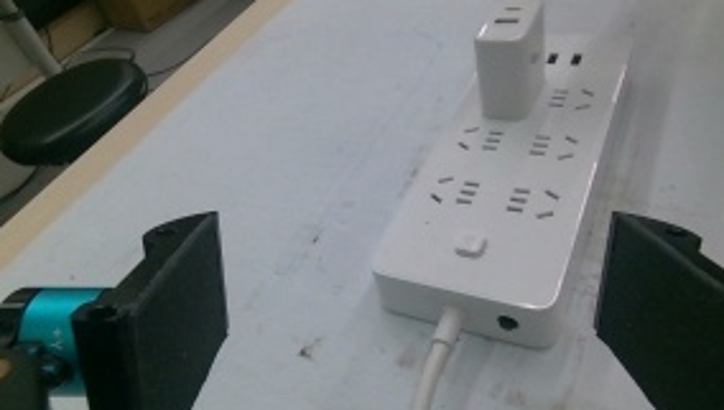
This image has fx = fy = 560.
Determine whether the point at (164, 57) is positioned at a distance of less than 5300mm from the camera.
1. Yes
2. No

1.

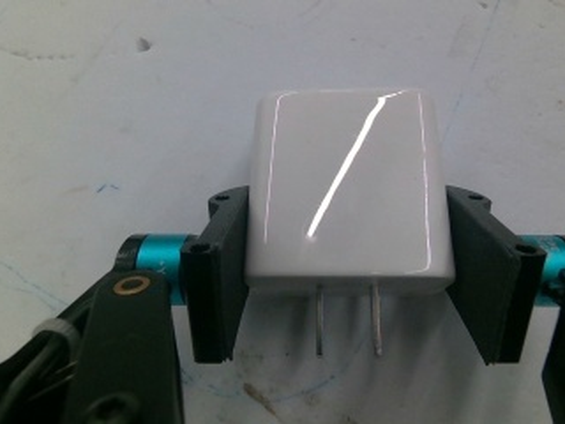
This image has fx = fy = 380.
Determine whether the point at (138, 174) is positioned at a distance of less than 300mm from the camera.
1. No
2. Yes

2.

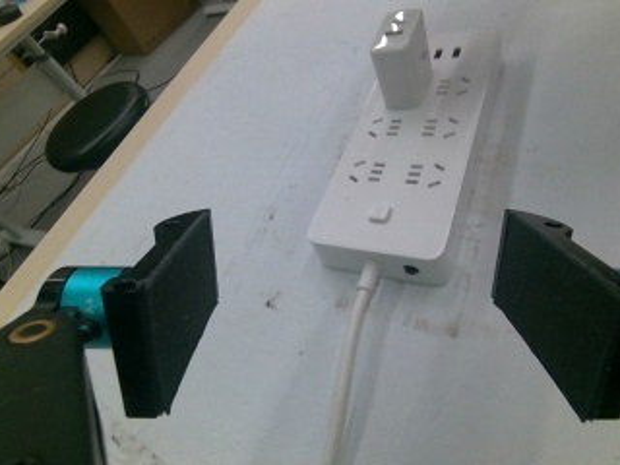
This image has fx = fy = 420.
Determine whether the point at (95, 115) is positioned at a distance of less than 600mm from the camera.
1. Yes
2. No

2.

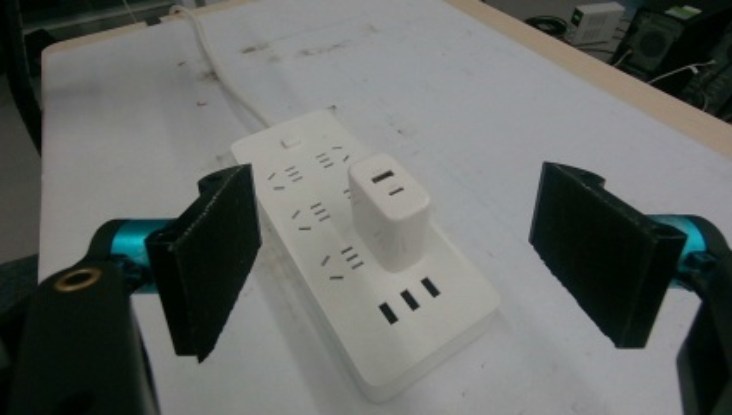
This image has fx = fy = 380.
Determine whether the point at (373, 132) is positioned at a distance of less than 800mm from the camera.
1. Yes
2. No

1.

